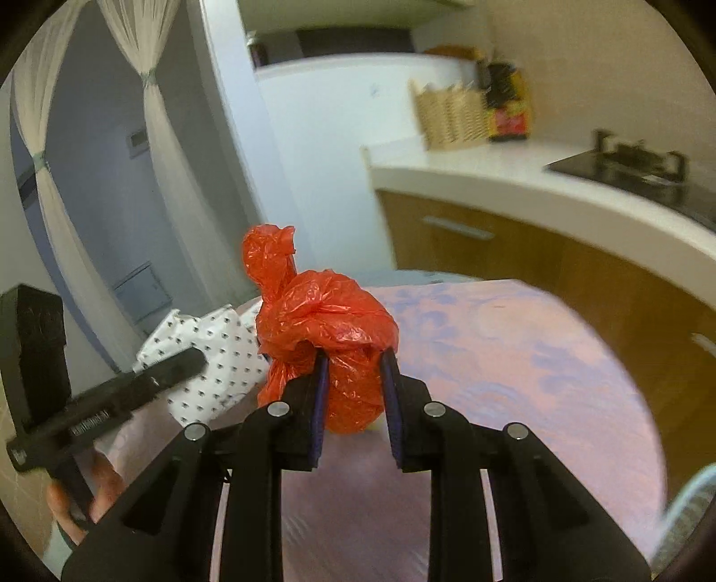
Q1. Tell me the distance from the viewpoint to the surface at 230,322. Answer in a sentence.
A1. The camera is separated from the surface at 230,322 by 0.163 m.

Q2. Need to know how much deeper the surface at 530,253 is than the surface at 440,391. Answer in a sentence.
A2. The depth gap between the surface at 440,391 and the farther surface at 530,253 is 0.112 m.

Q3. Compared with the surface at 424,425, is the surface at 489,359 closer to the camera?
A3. No

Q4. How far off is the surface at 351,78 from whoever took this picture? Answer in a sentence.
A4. The z-distance from the camera to the surface at 351,78 is 0.434 m.

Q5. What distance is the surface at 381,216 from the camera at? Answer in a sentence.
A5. The surface at 381,216 has a depth from the camera of 0.603 m.

